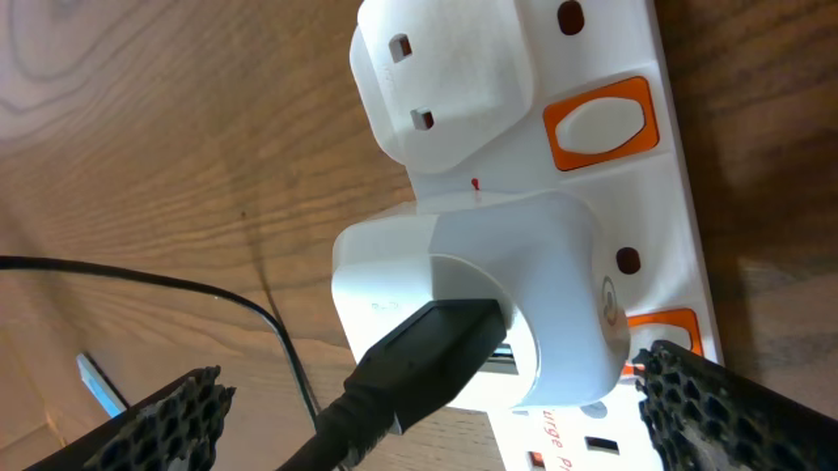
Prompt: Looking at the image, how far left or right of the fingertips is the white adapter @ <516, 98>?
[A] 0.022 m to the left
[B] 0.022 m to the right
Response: B

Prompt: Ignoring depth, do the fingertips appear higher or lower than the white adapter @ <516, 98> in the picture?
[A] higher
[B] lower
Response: B

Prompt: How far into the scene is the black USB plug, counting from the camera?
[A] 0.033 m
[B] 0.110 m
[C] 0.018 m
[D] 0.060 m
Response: D

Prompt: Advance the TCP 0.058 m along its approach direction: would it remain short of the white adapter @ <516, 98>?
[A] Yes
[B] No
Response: B

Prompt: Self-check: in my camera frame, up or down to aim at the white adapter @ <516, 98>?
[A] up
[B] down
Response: A

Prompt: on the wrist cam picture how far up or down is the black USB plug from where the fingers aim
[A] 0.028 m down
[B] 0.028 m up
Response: B

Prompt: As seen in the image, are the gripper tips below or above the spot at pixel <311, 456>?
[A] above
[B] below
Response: A

